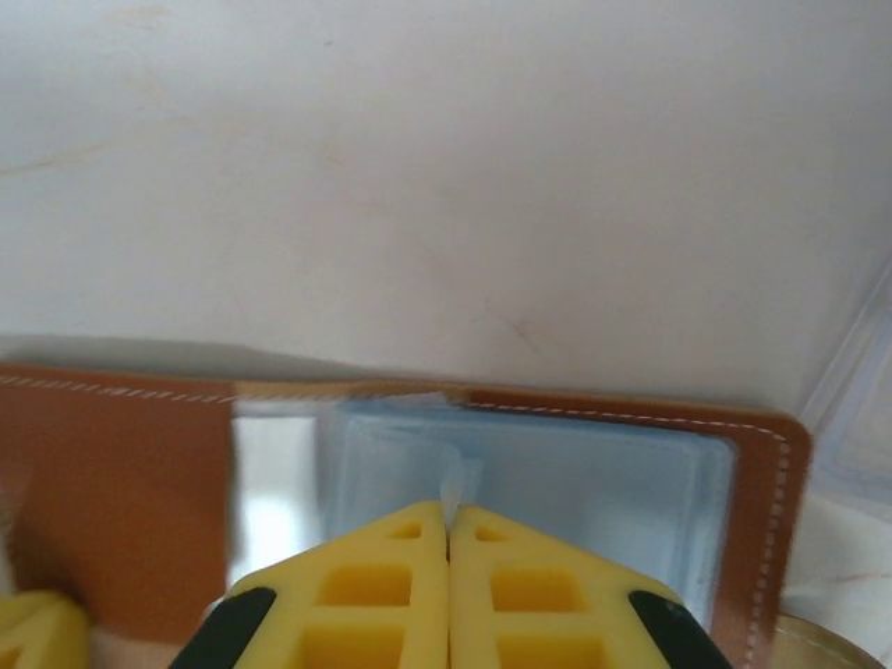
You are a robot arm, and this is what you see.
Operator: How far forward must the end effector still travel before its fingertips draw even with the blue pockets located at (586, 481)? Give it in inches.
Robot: Still 0.3 inches.
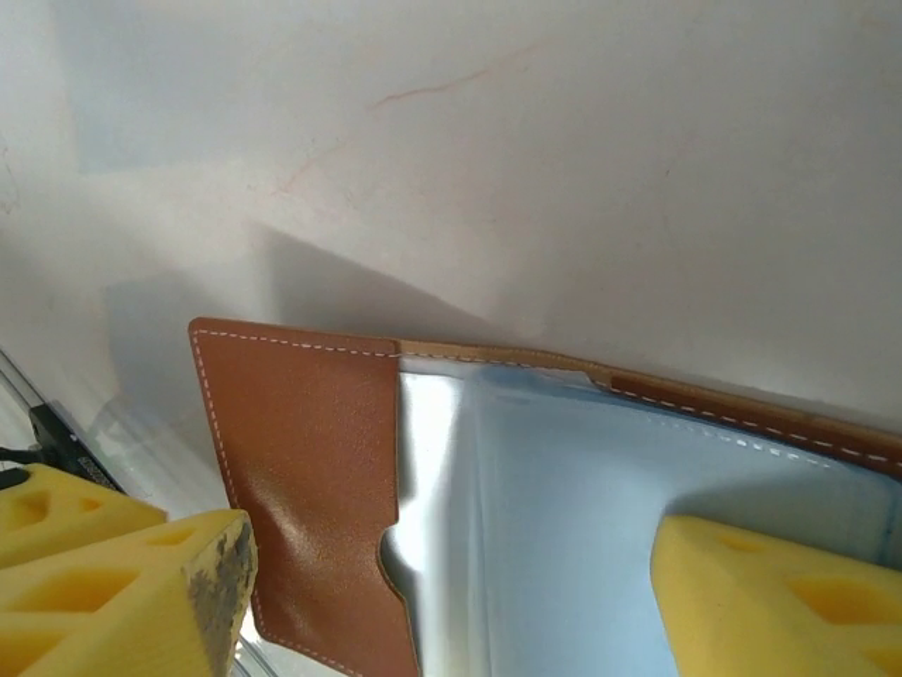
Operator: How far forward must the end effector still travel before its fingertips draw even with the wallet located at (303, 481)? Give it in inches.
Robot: Still 1.4 inches.
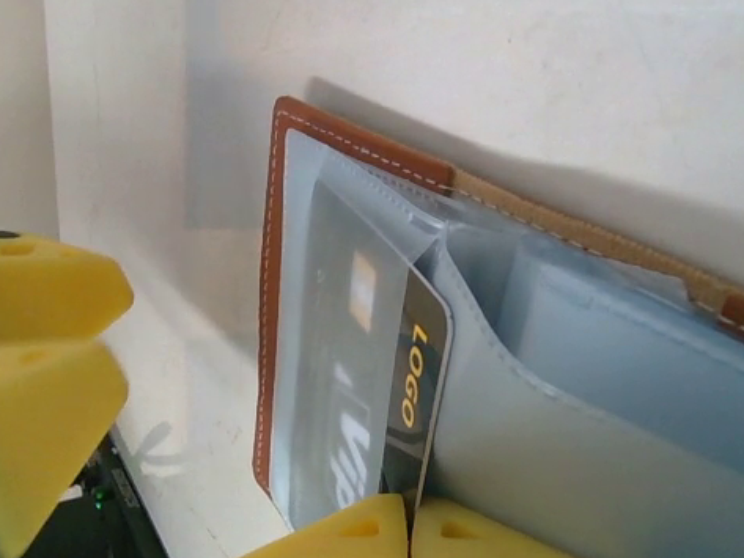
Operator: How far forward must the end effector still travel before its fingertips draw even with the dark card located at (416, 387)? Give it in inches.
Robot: Still 0.2 inches.
